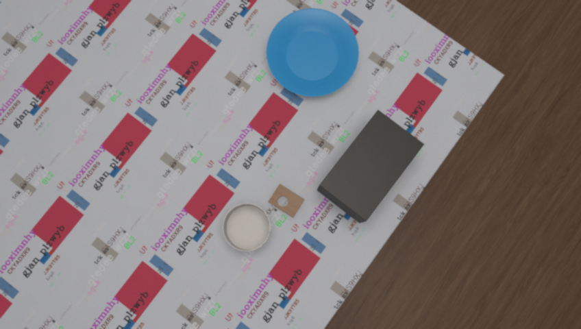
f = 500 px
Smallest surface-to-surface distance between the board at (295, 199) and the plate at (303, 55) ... 8 inches
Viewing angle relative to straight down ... 9 degrees
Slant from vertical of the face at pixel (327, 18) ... 59 degrees
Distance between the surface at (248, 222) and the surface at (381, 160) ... 12 inches
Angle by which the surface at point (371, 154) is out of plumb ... 90 degrees
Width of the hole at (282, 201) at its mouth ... 1 inch
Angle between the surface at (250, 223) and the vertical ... 90 degrees
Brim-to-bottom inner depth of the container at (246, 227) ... 2 inches
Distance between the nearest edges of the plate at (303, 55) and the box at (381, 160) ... 4 inches
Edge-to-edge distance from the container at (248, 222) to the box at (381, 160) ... 5 inches
